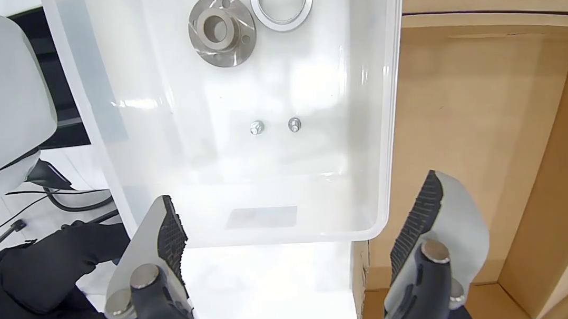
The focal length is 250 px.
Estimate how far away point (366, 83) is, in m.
0.19
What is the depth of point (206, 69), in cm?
23.0
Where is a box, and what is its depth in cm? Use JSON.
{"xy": [480, 135], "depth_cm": 25.0}
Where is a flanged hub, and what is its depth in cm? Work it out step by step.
Pixel: (198, 32)
Edges: (188, 30), (255, 30)
Apparent span = 255 - 188 = 67 px
True span: about 5.5 cm
Distance from the camera = focal length * true span / apparent span = 250 * 5.5 / 67 = 20.5 cm
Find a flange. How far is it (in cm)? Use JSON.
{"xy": [221, 29], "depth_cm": 20.1}
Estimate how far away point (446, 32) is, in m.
0.18
